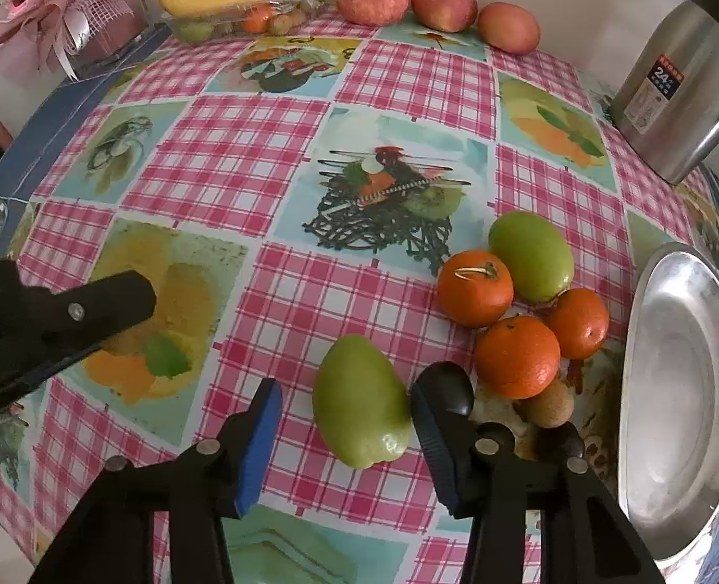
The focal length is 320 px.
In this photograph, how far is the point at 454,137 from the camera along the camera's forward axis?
20.1 cm

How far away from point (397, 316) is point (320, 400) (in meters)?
0.061

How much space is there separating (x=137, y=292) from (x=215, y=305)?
2.66 inches

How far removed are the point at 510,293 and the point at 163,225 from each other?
0.202m

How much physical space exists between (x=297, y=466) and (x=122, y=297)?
4.14 inches

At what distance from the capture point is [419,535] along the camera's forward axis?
4.72 inches

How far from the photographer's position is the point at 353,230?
0.570 feet

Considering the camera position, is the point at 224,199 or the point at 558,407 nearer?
the point at 558,407

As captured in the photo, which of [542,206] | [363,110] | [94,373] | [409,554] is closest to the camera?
[409,554]

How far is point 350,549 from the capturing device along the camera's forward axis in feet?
0.383

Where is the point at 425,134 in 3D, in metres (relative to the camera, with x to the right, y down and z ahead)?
(0.047, -0.110, 0.201)

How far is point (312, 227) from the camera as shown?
174mm

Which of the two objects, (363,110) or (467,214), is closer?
(467,214)

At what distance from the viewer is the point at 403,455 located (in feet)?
0.442

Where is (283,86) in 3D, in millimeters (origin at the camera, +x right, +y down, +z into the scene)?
(-59, -169, 218)

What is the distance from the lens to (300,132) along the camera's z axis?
199mm

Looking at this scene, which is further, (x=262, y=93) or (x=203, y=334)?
(x=262, y=93)

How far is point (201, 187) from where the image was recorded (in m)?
0.183

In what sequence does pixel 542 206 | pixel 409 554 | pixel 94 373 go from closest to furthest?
pixel 409 554, pixel 94 373, pixel 542 206

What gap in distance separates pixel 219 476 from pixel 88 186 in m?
0.267

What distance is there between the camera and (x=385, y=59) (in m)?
0.234

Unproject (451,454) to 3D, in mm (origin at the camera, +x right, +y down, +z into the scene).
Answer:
(25, 43, 74)

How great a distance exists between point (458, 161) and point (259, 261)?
0.464 feet
